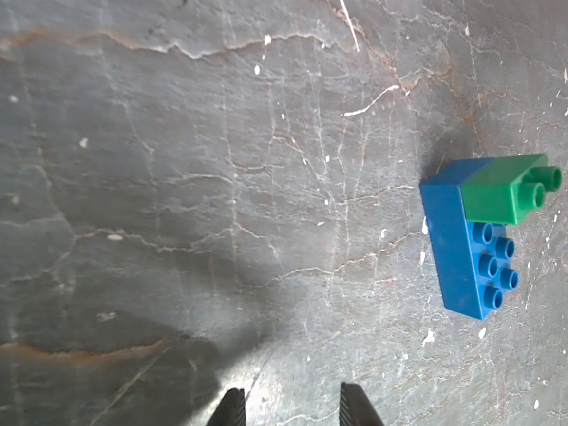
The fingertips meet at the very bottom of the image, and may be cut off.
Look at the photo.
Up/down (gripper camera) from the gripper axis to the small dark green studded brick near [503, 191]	up
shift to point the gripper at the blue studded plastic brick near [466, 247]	0.075 m right, 0.015 m up
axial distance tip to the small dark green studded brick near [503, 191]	0.050 m
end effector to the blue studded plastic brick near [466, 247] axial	0.060 m
